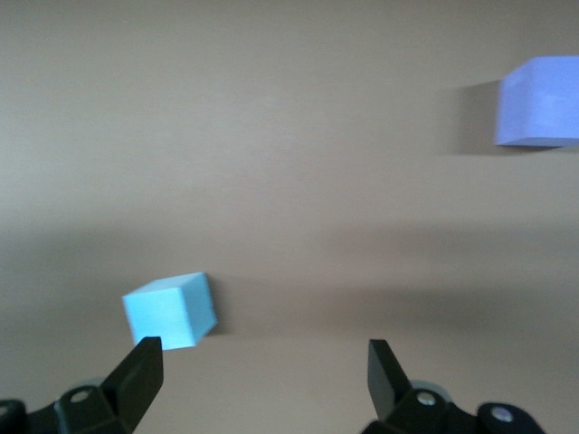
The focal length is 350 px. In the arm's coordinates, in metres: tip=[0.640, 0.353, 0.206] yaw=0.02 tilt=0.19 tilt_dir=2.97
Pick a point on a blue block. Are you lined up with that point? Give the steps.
Blue block: at (172, 307)
Going straight down, the gripper lands at: (316, 259)
Offset right in the image: about -0.133 m
Offset up in the image: about -0.038 m
Image right, in the arm's axes = (cos(yaw), sin(yaw)) = (cos(0.02), sin(0.02)) = (1.000, 0.020)
Image up, in the arm's axes = (-sin(yaw), cos(yaw)) = (-0.020, 1.000)
Move = offset right * image right + offset up * image up = -0.133 * (1.000, 0.020) + (-0.038) * (-0.020, 1.000) = (-0.132, -0.041) m
Target = tip + move = (0.640, 0.353) + (-0.132, -0.041) = (0.508, 0.312) m
Distance to move = sqrt((-0.132)^2 + (-0.041)^2) = 0.138 m
Lined up (within 0.02 m)? 0.138 >= 0.02, so no
